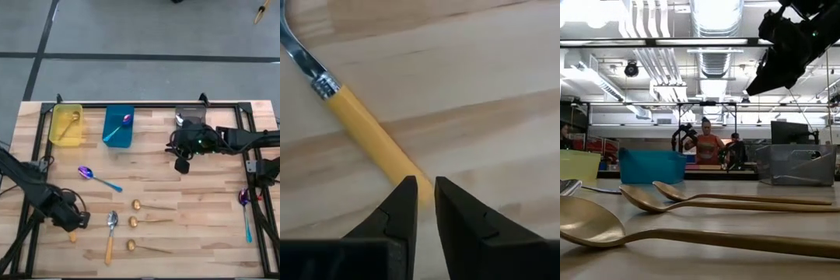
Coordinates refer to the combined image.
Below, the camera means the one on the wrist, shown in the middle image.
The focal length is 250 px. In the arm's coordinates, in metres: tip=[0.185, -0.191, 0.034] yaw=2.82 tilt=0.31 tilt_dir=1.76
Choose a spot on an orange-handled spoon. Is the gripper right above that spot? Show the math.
Orange-handled spoon: at (333, 92)
Going straight down, the gripper lands at: (410, 134)
Offset right in the picture ~ -0.038 m
Offset up in the picture ~ 0.028 m
Picture right, in the arm's axes = (cos(yaw), sin(yaw)) = (cos(2.82), sin(2.82)) = (-0.949, 0.316)
Picture up, in the arm's axes = (-sin(yaw), cos(yaw)) = (-0.316, -0.949)
Move = offset right * picture right + offset up * picture up = -0.038 * (-0.949, 0.316) + 0.028 * (-0.316, -0.949) = (0.027, -0.039) m
Target = tip + move = (0.185, -0.191) + (0.027, -0.039) = (0.212, -0.230) m
Length of the move = sqrt(0.027**2 + (-0.039)**2) = 0.047 m
Lined up (within 0.02 m)? 0.047 >= 0.02, so no
